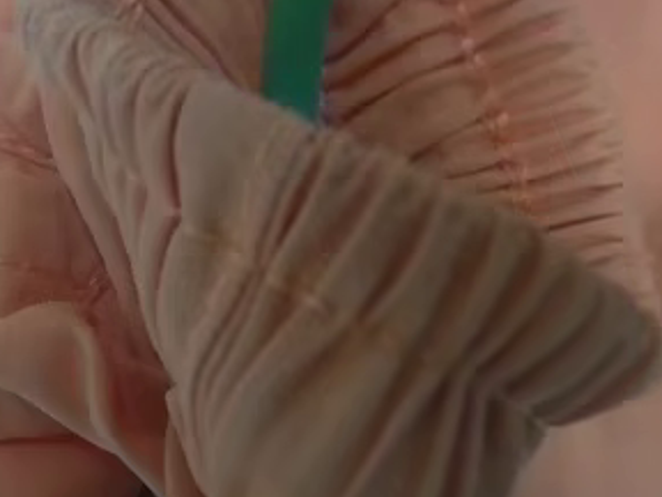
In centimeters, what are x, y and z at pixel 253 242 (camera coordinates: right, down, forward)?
(-0.5, 0.0, 6.2)

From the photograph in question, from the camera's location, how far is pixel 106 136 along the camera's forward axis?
64 mm

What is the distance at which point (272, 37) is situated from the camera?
0.078 metres

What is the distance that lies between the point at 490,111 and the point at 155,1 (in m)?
0.029

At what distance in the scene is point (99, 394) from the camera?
6.9 centimetres

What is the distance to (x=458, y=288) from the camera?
0.227 feet

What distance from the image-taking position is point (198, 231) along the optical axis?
61mm

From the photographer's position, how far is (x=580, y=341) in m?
0.074

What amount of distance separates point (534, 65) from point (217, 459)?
4.3 centimetres

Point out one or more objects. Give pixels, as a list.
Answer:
- waistband (364, 387)

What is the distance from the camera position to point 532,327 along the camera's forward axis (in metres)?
0.072

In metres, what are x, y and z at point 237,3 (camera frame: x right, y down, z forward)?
(-0.008, -0.020, 0.078)

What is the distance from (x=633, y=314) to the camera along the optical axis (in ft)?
0.251
